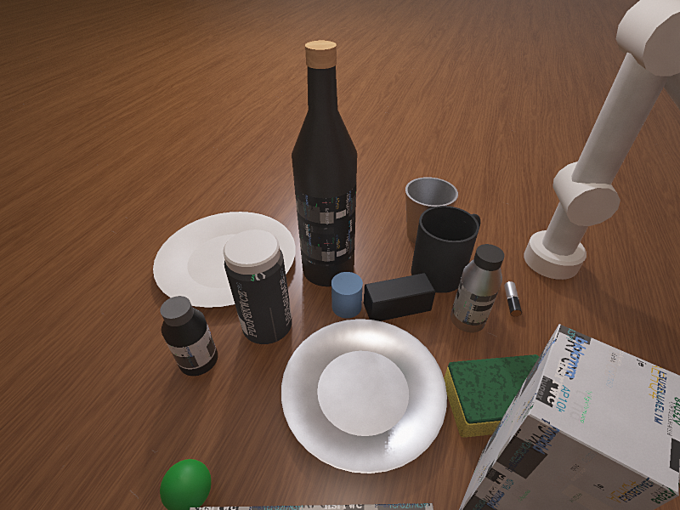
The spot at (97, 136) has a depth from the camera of 89.8cm.
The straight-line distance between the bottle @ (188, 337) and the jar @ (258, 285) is 9.2cm.
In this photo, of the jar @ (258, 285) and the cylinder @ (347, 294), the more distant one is the cylinder.
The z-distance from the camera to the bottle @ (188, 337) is 41.5cm.
